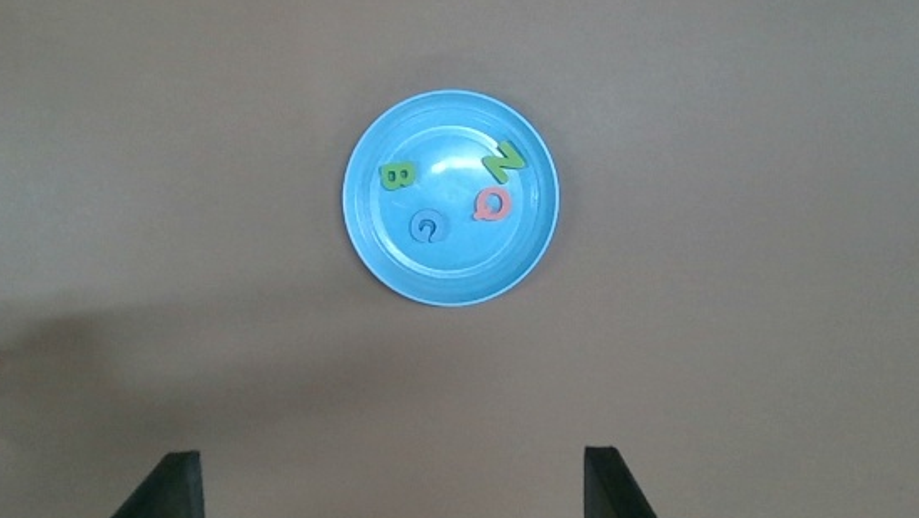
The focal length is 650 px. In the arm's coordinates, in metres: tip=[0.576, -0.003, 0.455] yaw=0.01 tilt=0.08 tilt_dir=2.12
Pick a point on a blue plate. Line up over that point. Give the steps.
Blue plate: pixel (449, 274)
Where the gripper would land: (439, 263)
Gap right in the picture ≈ 0.009 m
Gap up in the picture ≈ -0.010 m
Picture right, in the arm's axes = (cos(yaw), sin(yaw)) = (cos(0.01), sin(0.01)) = (1.000, 0.010)
Picture up, in the arm's axes = (-sin(yaw), cos(yaw)) = (-0.010, 1.000)
Move = gap right × picture right + gap up × picture up = 0.009 × (1.000, 0.010) + (-0.010) × (-0.010, 1.000) = (0.009, -0.010) m
Goal = tip + move = (0.576, -0.003) + (0.009, -0.010) = (0.585, -0.013) m
Distance to move = √(0.009² + (-0.010)²) = 0.013 m
Lined up before the move (within 0.02 m)? 0.013 < 0.02, so yes
